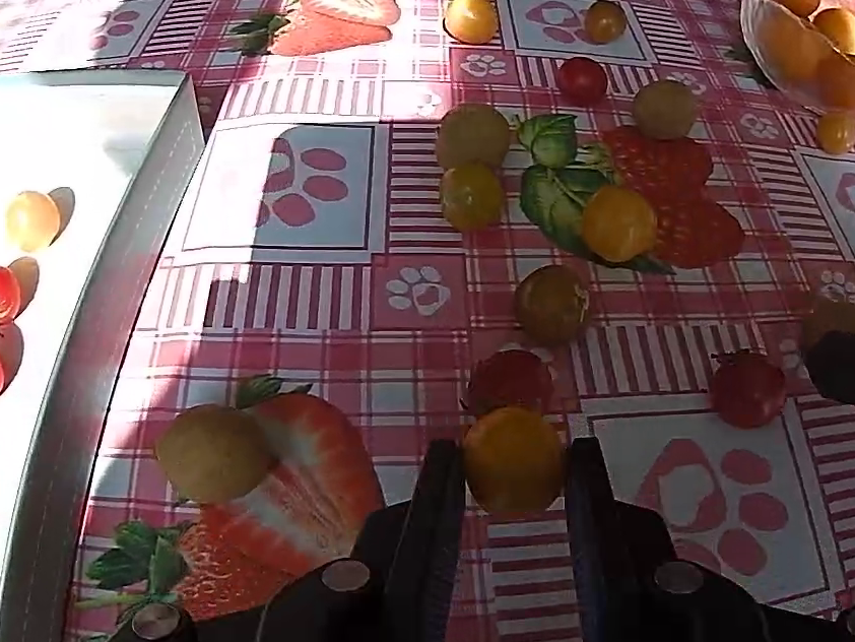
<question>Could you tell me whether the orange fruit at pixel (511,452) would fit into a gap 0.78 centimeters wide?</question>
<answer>no</answer>
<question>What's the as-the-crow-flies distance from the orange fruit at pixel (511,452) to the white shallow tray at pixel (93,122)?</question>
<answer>approx 20.3 centimeters</answer>
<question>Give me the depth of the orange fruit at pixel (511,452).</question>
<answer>About 11.4 centimeters from the camera.</answer>
